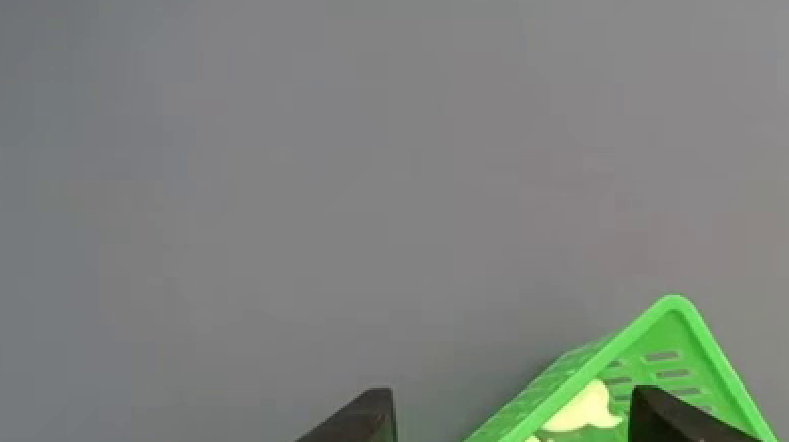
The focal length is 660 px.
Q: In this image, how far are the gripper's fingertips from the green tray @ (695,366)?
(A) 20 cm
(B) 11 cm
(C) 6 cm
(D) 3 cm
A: B
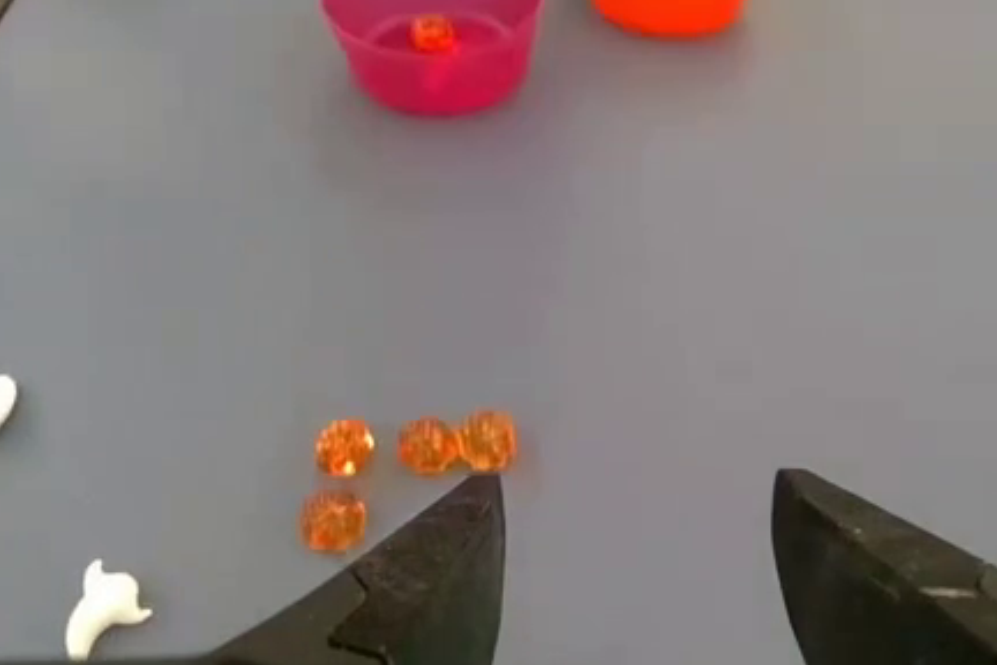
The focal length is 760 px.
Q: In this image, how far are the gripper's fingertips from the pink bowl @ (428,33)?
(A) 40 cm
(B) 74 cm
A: A
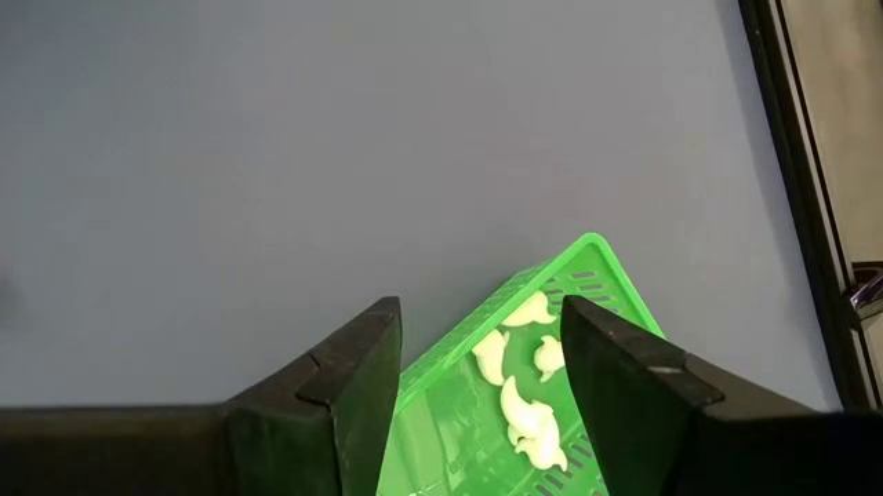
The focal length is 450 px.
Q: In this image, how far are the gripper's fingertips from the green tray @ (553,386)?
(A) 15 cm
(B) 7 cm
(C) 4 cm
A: A
